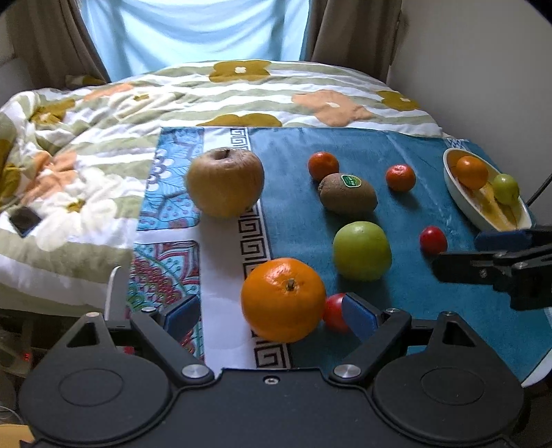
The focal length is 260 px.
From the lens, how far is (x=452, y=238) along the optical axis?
0.853 feet

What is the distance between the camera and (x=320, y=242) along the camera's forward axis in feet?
0.81

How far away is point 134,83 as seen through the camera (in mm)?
839

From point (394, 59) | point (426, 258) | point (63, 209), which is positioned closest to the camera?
point (426, 258)

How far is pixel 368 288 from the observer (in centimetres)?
21.9

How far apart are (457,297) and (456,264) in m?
0.14

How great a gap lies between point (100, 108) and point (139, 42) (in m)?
0.69

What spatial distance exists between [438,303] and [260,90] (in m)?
0.91

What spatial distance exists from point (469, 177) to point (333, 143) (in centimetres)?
22.2

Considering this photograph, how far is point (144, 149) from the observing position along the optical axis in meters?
0.64

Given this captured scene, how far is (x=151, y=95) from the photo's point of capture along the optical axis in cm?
79.2

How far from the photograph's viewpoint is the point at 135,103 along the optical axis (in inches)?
29.70

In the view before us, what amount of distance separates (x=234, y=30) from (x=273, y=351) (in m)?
1.59

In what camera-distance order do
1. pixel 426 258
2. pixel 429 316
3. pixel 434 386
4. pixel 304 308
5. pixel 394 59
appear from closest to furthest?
pixel 434 386 → pixel 304 308 → pixel 429 316 → pixel 426 258 → pixel 394 59

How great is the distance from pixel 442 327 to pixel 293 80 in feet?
3.58

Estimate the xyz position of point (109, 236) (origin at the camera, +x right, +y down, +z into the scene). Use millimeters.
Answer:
(-324, -6, 441)

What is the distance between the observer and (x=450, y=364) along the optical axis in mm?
55

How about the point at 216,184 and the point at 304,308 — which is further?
the point at 216,184

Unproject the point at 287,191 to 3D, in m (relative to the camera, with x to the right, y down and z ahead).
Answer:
(0.018, -0.053, 0.283)

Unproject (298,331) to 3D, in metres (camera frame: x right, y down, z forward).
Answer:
(0.018, 0.061, 0.162)

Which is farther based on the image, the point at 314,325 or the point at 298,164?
the point at 298,164

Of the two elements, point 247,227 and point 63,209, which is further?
point 63,209

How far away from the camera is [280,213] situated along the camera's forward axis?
0.26 meters
